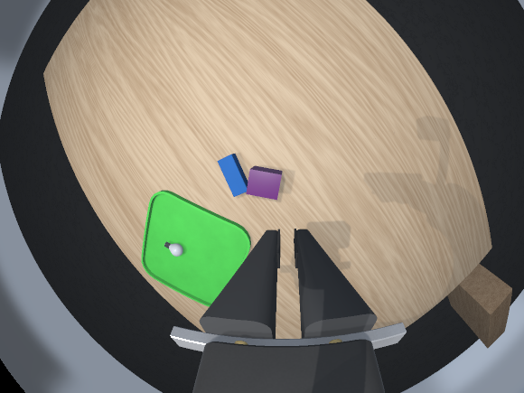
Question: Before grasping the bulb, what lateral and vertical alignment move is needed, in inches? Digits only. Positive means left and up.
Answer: (9.8, -8.5)

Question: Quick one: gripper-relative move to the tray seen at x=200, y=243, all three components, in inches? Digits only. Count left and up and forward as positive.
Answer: (7.6, -8.5, 9.5)

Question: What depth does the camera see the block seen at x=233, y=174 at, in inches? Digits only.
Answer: 15.1

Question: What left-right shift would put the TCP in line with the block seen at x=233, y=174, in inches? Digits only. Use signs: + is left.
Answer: 3.8

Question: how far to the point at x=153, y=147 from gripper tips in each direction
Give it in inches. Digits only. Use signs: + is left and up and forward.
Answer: (11.8, 0.1, 11.4)

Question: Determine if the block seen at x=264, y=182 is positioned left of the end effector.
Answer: yes

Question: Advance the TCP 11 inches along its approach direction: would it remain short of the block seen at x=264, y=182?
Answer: no

